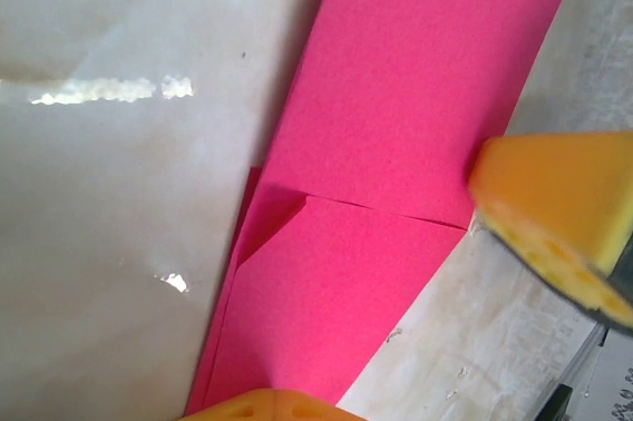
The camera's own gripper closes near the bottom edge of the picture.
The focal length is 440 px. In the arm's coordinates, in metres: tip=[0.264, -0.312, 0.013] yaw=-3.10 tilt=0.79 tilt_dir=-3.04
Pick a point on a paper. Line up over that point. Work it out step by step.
Paper: pixel (414, 71)
Where the gripper would land: (265, 405)
Error right in the picture ≈ 0.042 m
Error up in the picture ≈ 0.067 m
Picture right, in the arm's axes = (cos(yaw), sin(yaw)) = (cos(-3.10), sin(-3.10)) = (-0.999, -0.042)
Picture up, in the arm's axes = (-sin(yaw), cos(yaw)) = (0.042, -0.999)
Move = error right · picture right + error up · picture up = 0.042 · (-0.999, -0.042) + 0.067 · (0.042, -0.999) = (-0.039, -0.069) m
Goal = tip + move = (0.264, -0.312) + (-0.039, -0.069) = (0.225, -0.381) m
Length of the move = √((-0.039)² + (-0.069)²) = 0.079 m
Lined up to begin with (within 0.02 m)? 0.079 ≥ 0.02, so no
